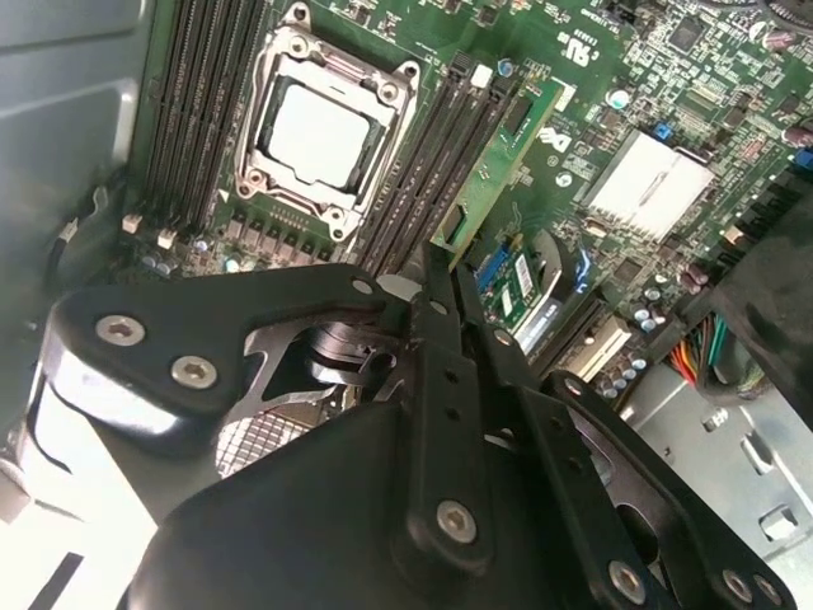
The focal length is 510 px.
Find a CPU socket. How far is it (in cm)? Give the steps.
Position in the image: (328, 117)
Edges: (281, 201), (351, 54)
Size in the image = sqrt((351 - 281)**2 + (201 - 54)**2) = 163 px
Physical size ~ 8.3 cm
Distance = focal length * physical size / size in the image = 510 * 8.3 / 163 = 26.0 cm
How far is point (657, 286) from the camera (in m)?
0.285
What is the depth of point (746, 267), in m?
0.239
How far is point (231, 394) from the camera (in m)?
0.074
